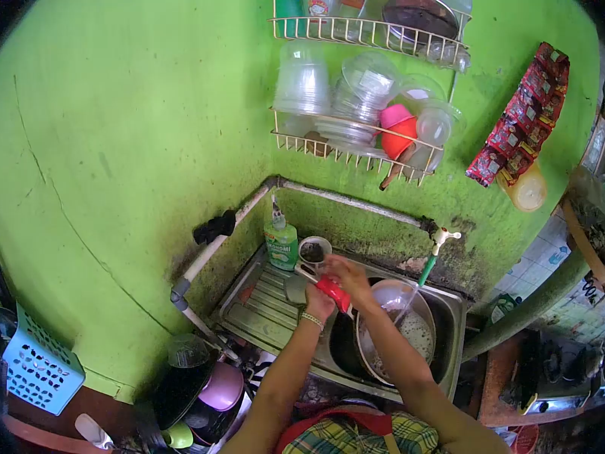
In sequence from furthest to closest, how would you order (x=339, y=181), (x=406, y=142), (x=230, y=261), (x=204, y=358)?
(x=230, y=261), (x=339, y=181), (x=204, y=358), (x=406, y=142)

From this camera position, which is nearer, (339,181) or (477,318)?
(339,181)

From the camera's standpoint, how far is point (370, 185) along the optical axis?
0.572 metres

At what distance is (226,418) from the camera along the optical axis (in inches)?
16.26

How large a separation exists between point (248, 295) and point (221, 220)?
0.280 metres

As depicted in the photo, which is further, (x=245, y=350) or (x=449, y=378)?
(x=245, y=350)

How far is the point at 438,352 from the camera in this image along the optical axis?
56.3cm

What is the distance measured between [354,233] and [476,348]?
0.822 m

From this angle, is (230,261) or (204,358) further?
(230,261)

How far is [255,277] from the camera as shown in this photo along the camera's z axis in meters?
0.715

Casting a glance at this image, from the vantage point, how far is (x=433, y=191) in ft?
1.618

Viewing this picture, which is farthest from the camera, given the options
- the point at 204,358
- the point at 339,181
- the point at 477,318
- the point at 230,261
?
the point at 477,318

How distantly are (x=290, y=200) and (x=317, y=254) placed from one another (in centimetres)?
19.5

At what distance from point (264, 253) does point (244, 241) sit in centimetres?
9.1

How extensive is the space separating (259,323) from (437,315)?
578mm

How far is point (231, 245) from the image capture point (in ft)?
2.072

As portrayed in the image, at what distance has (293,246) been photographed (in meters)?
0.650

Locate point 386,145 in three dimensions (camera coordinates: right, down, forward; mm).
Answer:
(161, -157, 406)

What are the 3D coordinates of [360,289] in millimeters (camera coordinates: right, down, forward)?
(116, 125, 441)

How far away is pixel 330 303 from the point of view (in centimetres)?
51.3

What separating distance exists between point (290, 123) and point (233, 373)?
0.613 metres

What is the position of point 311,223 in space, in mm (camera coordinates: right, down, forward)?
(28, -12, 769)

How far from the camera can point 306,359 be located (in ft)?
1.290
